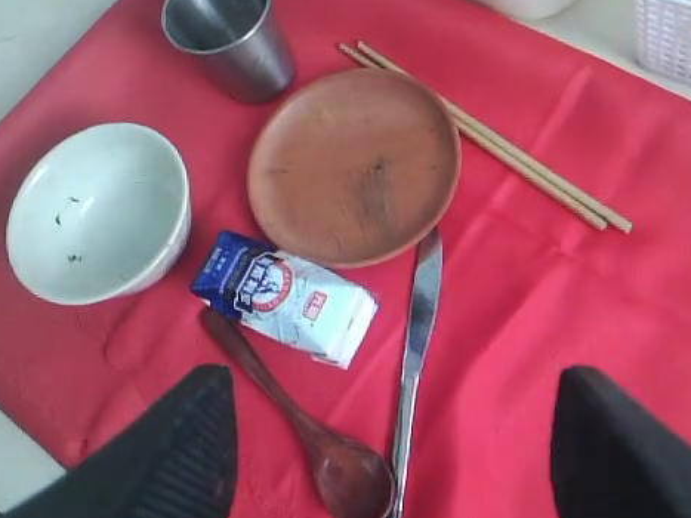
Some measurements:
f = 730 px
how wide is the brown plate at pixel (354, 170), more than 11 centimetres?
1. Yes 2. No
1
